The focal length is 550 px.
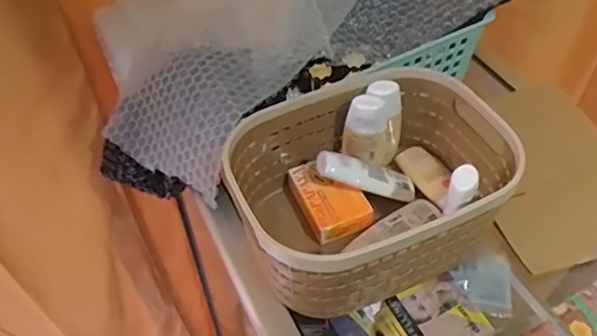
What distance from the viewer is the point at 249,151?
0.461 m

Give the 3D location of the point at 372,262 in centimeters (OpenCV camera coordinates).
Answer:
(5.1, 6.5, 37.5)

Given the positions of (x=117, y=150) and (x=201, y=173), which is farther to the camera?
(x=117, y=150)

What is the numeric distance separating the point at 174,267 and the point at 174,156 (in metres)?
0.455

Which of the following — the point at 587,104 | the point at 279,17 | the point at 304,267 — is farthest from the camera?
the point at 587,104

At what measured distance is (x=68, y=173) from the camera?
1.925ft

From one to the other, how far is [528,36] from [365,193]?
44.8 centimetres

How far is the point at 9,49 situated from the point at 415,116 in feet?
1.148

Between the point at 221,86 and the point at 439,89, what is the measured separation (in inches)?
7.43

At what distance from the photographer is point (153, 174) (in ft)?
1.690

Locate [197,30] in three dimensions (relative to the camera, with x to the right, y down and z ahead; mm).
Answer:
(-94, -128, 509)

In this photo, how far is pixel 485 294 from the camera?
66.5 cm

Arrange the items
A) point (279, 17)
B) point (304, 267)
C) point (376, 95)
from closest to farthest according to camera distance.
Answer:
point (304, 267) → point (376, 95) → point (279, 17)

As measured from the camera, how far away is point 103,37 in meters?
0.546

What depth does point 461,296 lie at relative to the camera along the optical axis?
1.923 ft

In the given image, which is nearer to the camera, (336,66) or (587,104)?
(336,66)

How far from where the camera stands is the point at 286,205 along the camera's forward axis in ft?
1.674

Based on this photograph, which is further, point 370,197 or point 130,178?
point 130,178

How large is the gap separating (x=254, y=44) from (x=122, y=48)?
0.460ft

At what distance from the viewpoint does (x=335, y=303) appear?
0.412 meters

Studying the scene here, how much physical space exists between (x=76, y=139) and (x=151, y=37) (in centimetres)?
13.7

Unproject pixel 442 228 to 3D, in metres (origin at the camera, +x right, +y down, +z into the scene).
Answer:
(0.101, 0.042, 0.382)

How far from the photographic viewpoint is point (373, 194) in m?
0.477
